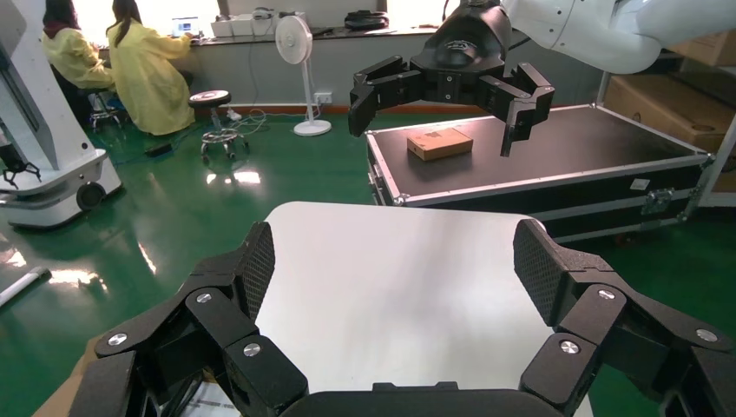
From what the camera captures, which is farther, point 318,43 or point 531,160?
point 318,43

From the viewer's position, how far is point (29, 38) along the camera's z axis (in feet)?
6.58

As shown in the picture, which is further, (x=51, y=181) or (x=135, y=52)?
(x=135, y=52)

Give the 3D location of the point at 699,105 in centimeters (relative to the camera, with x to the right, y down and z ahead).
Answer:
(178.9, -58.2, 202.3)

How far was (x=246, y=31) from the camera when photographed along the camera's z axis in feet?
11.66

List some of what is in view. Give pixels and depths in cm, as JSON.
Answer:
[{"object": "small brown carton", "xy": [439, 143], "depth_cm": 160.3}, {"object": "black case", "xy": [538, 164], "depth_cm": 150.7}]

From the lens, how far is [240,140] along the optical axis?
316.4cm

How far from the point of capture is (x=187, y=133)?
3298 millimetres

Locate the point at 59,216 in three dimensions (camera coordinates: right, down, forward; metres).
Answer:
(-1.775, 0.021, 2.144)

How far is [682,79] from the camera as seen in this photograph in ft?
8.05

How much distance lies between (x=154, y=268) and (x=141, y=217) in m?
0.54

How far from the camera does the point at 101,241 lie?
203.0 cm

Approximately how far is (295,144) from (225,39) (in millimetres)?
1434

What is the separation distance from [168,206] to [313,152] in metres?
1.13

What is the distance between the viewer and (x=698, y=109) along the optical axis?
6.516 feet

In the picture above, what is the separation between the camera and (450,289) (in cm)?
60.7

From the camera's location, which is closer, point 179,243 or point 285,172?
point 179,243

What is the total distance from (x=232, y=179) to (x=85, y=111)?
244.5cm
